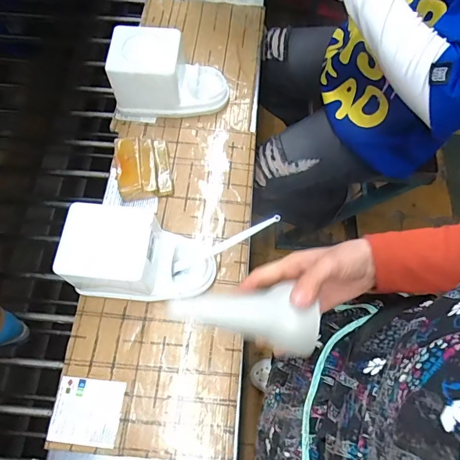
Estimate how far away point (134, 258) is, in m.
0.461
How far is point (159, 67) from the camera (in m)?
0.586
